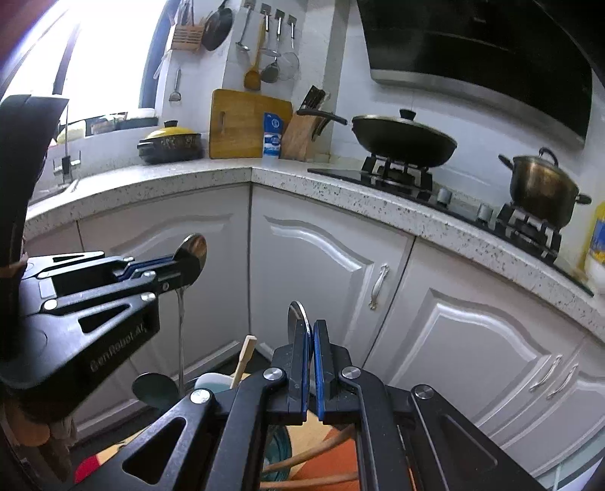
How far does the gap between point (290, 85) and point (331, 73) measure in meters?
0.20

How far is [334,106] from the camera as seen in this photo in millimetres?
892

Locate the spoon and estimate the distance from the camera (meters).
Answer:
(193, 251), 0.154 meters

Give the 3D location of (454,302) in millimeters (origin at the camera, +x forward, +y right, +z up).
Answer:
(370, 280, -64)

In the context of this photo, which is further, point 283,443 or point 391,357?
point 391,357

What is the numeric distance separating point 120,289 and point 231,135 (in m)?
0.85

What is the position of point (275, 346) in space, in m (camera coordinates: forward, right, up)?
(0.814, -0.106, -0.284)

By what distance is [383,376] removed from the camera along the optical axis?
1.748 feet

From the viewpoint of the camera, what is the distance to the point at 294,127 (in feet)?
2.71

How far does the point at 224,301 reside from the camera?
2.398ft

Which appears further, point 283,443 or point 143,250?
point 143,250

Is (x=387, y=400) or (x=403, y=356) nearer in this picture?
(x=387, y=400)

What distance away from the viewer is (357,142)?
0.93m

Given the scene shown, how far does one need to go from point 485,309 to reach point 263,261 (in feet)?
1.93

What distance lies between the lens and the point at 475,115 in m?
0.56

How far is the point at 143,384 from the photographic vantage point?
126 millimetres

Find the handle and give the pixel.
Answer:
(180,340)

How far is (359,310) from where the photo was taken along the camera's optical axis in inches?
20.38

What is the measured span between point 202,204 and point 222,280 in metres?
0.25
